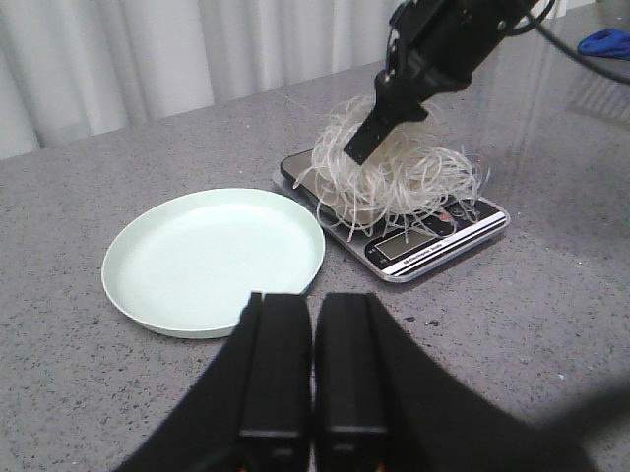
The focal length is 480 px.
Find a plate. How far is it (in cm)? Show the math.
Position in the image: (182, 269)
Opposite edges: (121, 311), (302, 207)
Apparent span = sqrt((302 - 121)^2 + (311 - 207)^2) = 209 px
Real span ≈ 17.9 cm
Distance from the camera = focal length * real span / apparent span = 480 * 17.9 / 209 = 41.1 cm
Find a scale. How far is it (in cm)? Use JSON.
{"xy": [397, 256], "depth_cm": 39.2}
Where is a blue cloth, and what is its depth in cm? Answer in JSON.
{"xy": [608, 43], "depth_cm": 83.4}
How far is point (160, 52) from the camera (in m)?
0.661
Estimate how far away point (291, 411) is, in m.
0.076
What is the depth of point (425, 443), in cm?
6.3
